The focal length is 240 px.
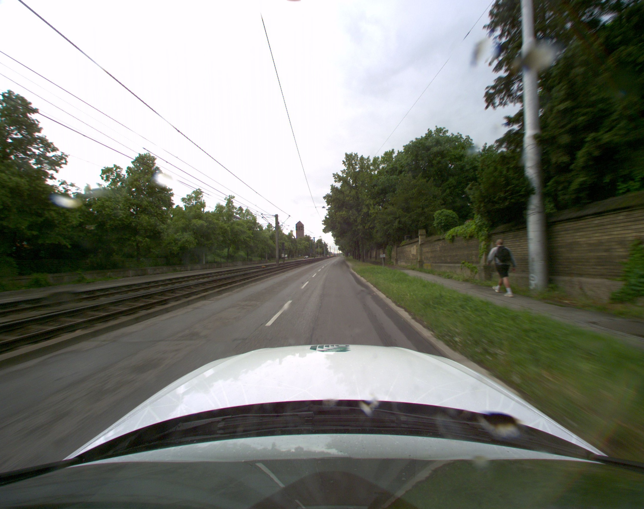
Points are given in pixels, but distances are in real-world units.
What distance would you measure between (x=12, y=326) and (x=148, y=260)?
35.0 meters

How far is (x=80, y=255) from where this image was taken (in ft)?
76.7

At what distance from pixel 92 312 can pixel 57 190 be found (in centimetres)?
2057

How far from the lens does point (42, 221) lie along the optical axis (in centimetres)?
1593

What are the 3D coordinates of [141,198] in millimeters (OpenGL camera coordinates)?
(-19381, 5661, -25300)

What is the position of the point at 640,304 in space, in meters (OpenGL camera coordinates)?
(6.35, -1.03, -4.87)

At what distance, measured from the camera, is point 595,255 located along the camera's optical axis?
19.3 ft

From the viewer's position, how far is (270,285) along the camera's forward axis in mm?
12220

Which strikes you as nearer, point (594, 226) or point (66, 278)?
point (594, 226)

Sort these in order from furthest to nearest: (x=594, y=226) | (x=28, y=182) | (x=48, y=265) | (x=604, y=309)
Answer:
(x=48, y=265) → (x=28, y=182) → (x=594, y=226) → (x=604, y=309)

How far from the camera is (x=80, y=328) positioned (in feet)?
17.3

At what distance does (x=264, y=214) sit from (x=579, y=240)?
3243 cm

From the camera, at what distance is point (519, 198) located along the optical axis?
7395mm

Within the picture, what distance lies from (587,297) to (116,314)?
39.1 feet

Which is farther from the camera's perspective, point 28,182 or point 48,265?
point 48,265

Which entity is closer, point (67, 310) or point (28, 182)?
point (67, 310)

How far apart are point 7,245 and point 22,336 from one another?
747 inches

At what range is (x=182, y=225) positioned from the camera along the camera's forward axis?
34.9 m

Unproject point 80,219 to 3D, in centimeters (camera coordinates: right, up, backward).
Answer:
(-1853, 249, -1817)

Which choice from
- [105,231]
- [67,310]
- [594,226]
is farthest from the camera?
[105,231]

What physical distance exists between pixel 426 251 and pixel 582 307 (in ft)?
42.1

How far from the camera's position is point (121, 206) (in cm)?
2311

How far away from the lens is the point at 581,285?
6.20 m
